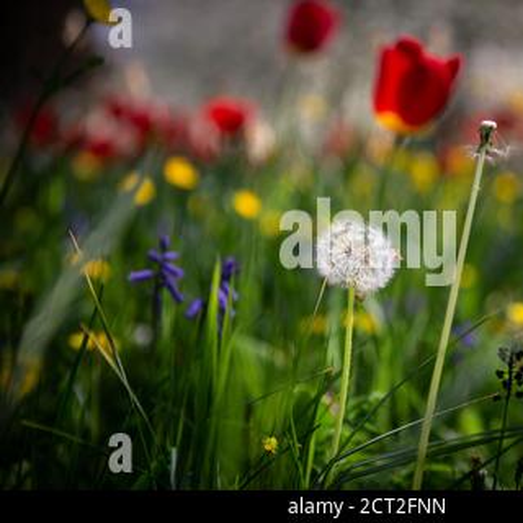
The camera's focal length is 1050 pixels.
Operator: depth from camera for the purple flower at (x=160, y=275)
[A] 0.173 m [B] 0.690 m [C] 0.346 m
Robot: B
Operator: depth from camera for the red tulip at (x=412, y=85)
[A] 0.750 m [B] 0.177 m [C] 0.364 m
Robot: A
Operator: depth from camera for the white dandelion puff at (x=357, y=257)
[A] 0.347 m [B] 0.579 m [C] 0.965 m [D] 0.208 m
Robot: B
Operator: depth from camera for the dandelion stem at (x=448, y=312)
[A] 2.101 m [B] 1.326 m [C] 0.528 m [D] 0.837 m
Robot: C
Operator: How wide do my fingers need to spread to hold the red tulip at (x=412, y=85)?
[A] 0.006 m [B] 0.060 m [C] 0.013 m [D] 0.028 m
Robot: B
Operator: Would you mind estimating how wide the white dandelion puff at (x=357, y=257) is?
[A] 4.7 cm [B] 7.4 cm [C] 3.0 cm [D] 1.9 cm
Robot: A
